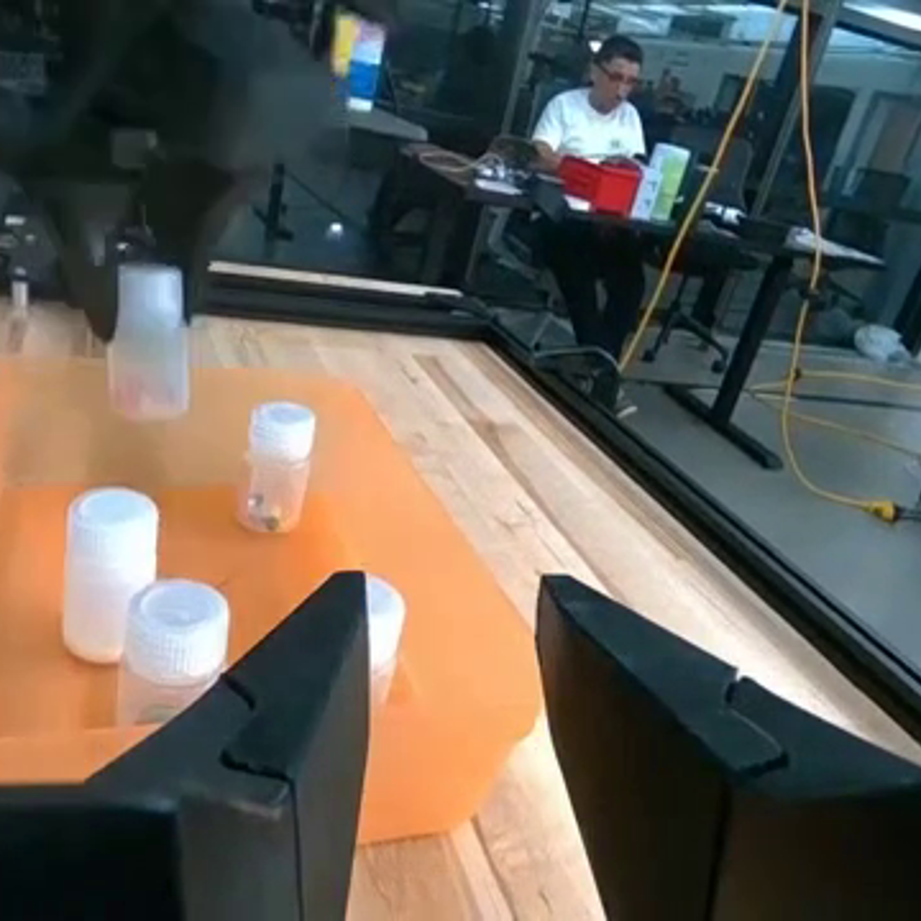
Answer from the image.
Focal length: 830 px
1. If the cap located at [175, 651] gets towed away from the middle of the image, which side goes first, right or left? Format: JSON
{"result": "left"}
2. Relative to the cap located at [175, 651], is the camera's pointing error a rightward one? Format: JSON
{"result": "yes"}
